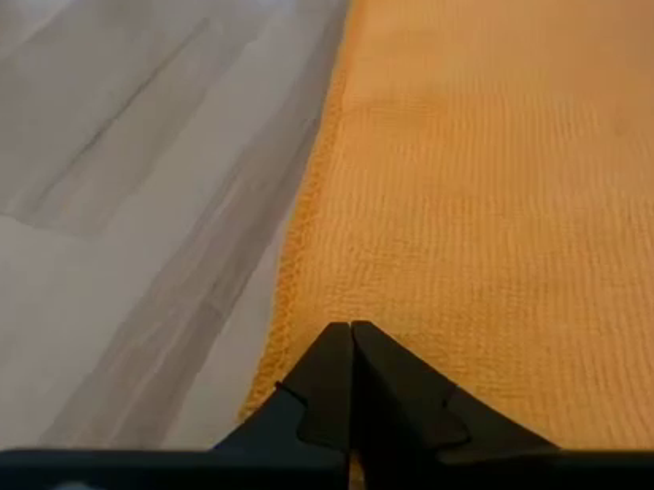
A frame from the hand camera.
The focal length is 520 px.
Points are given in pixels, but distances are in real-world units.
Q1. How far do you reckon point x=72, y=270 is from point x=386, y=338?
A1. 8.9 cm

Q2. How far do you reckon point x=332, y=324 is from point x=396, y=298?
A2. 2.4 cm

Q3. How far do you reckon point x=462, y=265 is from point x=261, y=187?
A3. 6.0 cm

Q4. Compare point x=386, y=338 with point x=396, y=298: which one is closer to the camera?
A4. point x=386, y=338

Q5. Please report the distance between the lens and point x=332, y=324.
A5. 10.2 cm

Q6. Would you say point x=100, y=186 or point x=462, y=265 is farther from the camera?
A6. point x=100, y=186

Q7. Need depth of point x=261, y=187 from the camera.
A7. 14.7 cm

